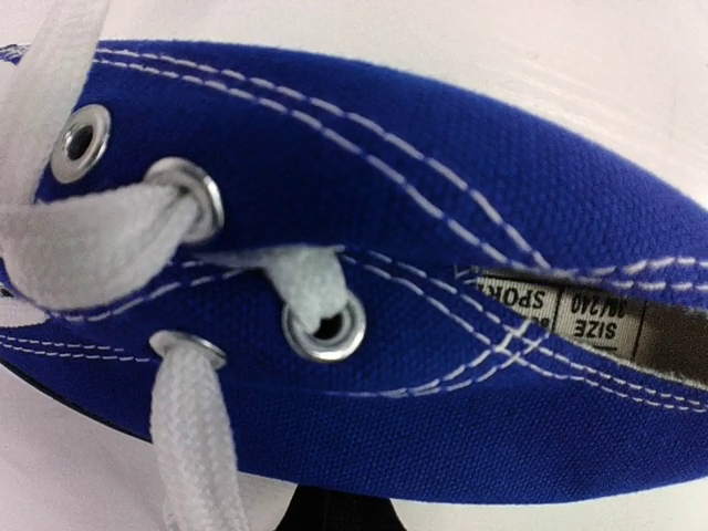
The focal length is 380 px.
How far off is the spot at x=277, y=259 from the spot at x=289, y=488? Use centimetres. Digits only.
8.9
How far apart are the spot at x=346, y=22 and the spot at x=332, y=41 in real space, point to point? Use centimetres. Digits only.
0.7
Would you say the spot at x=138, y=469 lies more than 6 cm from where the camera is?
Yes.
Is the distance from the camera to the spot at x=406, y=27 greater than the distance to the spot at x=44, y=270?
Yes.
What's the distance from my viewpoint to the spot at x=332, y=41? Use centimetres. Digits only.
8.5
